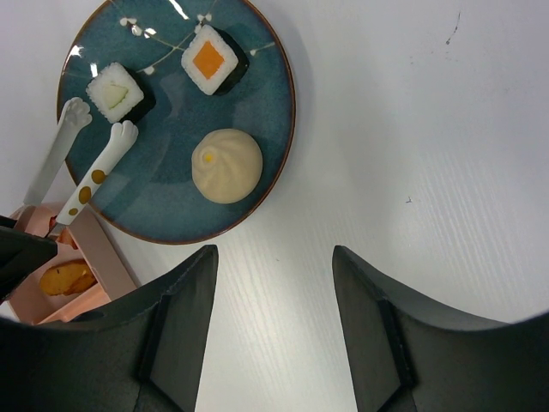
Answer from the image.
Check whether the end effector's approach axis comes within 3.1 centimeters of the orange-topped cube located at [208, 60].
No
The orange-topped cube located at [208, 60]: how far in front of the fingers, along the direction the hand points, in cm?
17.1 centimeters
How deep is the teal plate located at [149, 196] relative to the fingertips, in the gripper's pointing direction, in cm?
12.1 centimeters
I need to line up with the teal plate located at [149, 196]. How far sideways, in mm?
Left: 113 millimeters
